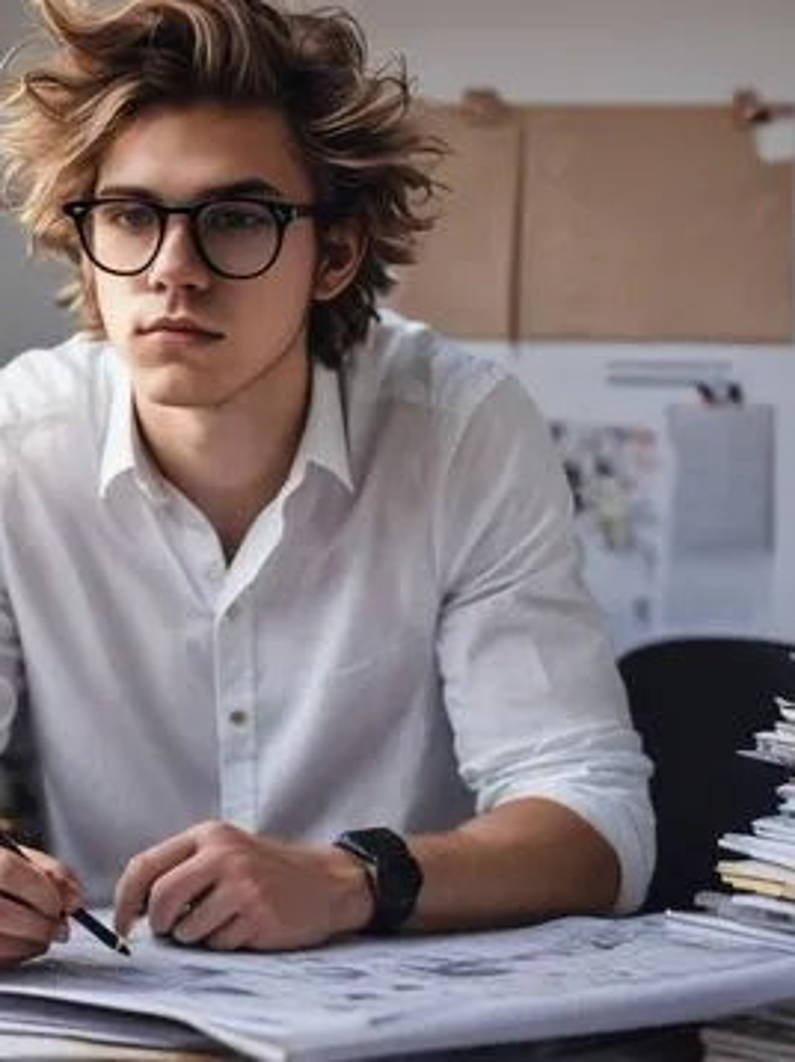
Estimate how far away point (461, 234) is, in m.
3.68
